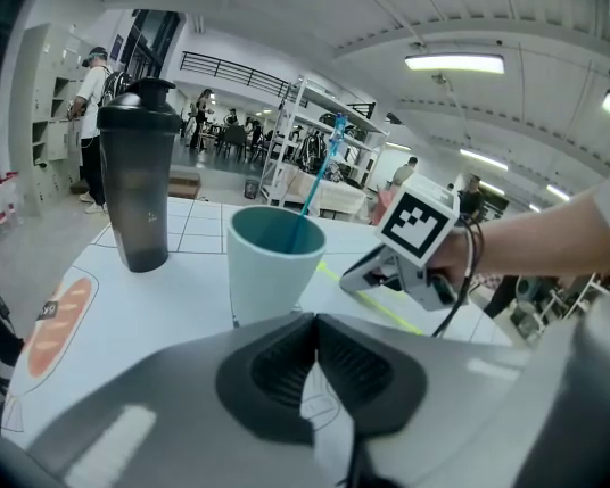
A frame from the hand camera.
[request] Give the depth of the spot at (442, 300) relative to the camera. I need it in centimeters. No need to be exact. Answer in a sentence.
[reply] The spot at (442, 300) is at a depth of 18 centimeters.
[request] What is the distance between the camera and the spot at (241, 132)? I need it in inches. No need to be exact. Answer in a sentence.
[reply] The distance between the lens and the spot at (241, 132) is 121 inches.
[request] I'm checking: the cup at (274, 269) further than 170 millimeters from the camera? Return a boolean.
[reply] False
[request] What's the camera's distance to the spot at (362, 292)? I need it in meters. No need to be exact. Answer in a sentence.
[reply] Seen from the camera, the spot at (362, 292) lies at a depth of 0.29 meters.
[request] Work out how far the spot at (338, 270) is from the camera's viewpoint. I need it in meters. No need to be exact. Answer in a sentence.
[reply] The distance between the lens and the spot at (338, 270) is 0.32 meters.
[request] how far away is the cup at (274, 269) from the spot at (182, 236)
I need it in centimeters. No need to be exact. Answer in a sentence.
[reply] The spot at (182, 236) and the cup at (274, 269) sit about 25 centimeters from each other.
